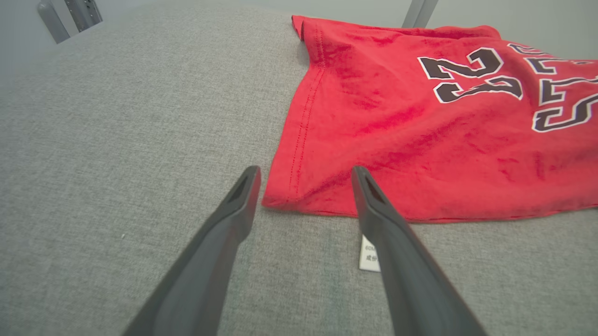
- What depth would a depth sensor at the camera report for the point at (546, 143), in mm? Use a full sentence.
- Looking through the camera, the point at (546, 143) is about 182 millimetres away.
- Say which is more distant from the camera: the point at (462, 82) or the point at (87, 81). Use a full sentence.
- Between the point at (462, 82) and the point at (87, 81), the object deeper in the scene is the point at (462, 82).
- For the log: distance between the point at (87, 81) and the point at (538, 216), in mm? Use a full sentence.
- The real-world distance between the point at (87, 81) and the point at (538, 216) is approximately 375 millimetres.
- Depth of the point at (454, 196) from the viewer, in mm? Use a full sentence.
- The camera sees the point at (454, 196) at a depth of 145 millimetres.
- Report the point-to-point distance between the point at (462, 82) and the point at (379, 51). Give it in mm. Use a full sentence.
- The point at (462, 82) and the point at (379, 51) sit about 95 millimetres from each other.
- How much distance separates the camera from the point at (379, 51), in mm? Use a full sentence.
- From the lens, the point at (379, 51) is about 263 millimetres away.
- Could you estimate how far the point at (538, 216) is from the camera, in mm? Use a full sentence.
- From where the picture was taken, the point at (538, 216) is about 154 millimetres away.
- How far apart are the point at (546, 143) and the point at (325, 84) in real space, point to point, in mm? Use a full sentence.
- A string stretched from the point at (546, 143) to the point at (325, 84) would measure 195 millimetres.
